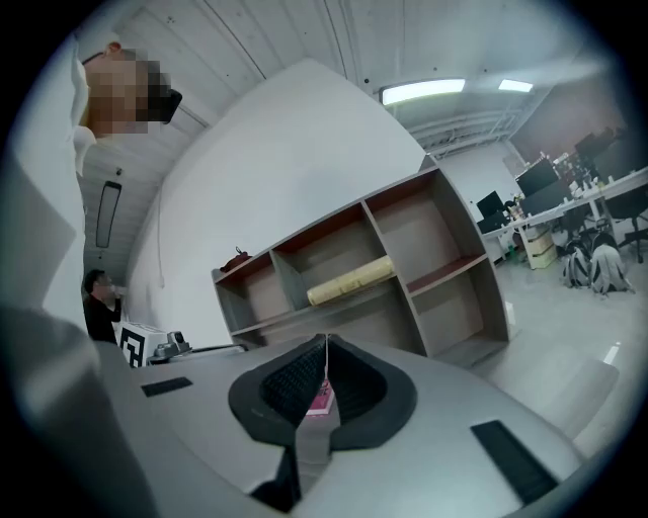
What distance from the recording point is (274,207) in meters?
0.619

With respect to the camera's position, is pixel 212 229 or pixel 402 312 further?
pixel 212 229

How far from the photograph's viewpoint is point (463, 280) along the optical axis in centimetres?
40.9

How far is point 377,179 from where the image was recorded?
50.6cm

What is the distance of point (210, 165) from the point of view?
0.816 metres

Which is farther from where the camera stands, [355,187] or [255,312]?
[255,312]

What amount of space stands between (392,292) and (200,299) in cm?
99.1

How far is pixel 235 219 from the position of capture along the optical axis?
0.684 metres

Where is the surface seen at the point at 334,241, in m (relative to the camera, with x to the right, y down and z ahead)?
(0.040, -0.072, 0.543)

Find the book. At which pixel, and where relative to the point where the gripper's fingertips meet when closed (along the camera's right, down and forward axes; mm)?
[320, 401], offset (-4, 415, 297)

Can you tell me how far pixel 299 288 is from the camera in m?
0.518

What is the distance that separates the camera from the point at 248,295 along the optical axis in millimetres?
642

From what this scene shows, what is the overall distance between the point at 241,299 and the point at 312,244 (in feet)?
1.322

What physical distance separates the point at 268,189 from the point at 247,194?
131 millimetres

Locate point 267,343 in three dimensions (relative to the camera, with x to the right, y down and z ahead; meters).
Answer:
(-0.246, 0.362, 0.603)

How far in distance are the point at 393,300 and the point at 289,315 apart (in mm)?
339

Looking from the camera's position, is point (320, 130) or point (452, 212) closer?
point (452, 212)

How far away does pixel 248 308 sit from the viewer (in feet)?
2.079
